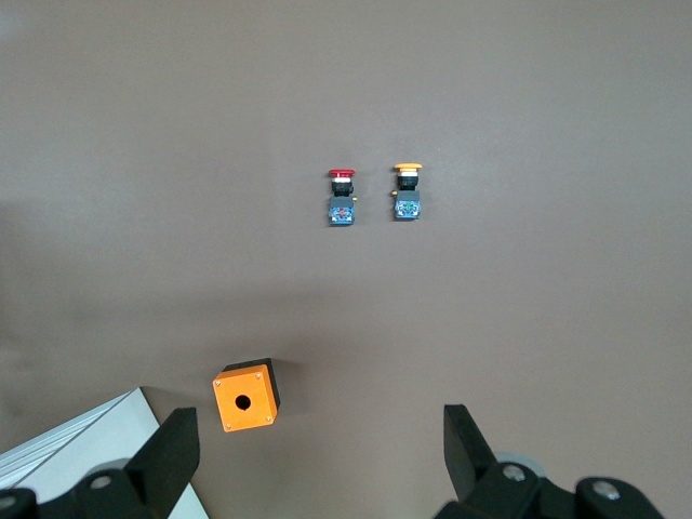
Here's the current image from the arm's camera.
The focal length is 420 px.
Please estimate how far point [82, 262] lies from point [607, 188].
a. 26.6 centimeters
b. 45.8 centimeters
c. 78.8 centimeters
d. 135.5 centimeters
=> c
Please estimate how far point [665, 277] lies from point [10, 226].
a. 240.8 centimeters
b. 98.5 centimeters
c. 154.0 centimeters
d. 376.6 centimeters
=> b
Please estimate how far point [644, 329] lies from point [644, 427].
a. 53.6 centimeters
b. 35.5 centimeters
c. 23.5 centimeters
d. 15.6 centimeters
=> d
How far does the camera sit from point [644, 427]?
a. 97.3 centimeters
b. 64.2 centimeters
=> b
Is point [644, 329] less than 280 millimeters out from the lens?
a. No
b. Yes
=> a
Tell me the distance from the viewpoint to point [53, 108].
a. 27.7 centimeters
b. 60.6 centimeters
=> b
